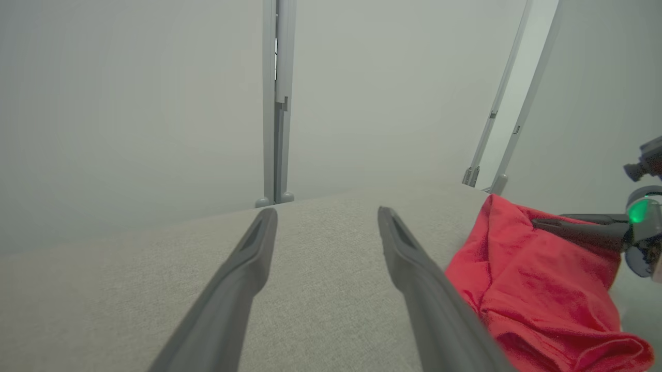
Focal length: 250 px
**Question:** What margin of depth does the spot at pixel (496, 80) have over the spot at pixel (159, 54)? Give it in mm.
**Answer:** 570 millimetres

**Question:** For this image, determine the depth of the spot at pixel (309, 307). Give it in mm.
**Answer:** 212 millimetres

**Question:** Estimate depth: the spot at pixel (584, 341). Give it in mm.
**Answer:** 176 millimetres

